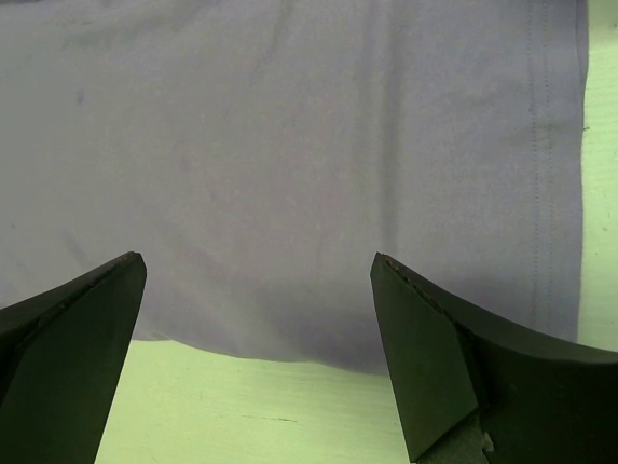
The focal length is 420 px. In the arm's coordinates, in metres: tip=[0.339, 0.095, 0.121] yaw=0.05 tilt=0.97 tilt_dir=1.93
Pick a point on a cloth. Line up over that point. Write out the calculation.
Cloth: pixel (257, 120)
Where the gripper would land: (339, 249)
Gap right in the picture ≈ -0.053 m
Gap up in the picture ≈ 0.081 m
Picture right, in the arm's axes = (cos(yaw), sin(yaw)) = (cos(0.05), sin(0.05)) = (0.999, 0.050)
Picture up, in the arm's axes = (-sin(yaw), cos(yaw)) = (-0.050, 0.999)
Move = gap right * picture right + gap up * picture up = -0.053 * (0.999, 0.050) + 0.081 * (-0.050, 0.999) = (-0.057, 0.078) m
Goal = tip + move = (0.339, 0.095) + (-0.057, 0.078) = (0.282, 0.173) m
Length of the move = sqrt((-0.057)^2 + 0.078^2) = 0.097 m
Lined up to begin with (within 0.02 m)? 0.097 >= 0.02, so no
